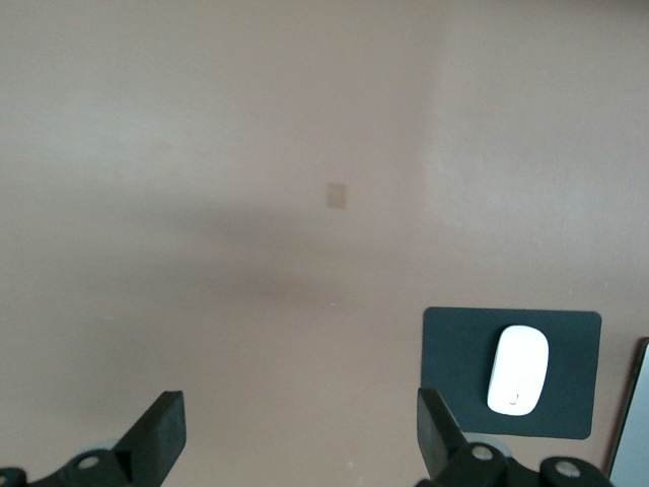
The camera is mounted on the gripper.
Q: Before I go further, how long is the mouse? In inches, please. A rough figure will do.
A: 4
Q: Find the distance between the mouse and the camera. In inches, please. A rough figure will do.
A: 18
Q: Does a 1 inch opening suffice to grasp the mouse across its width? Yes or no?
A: no
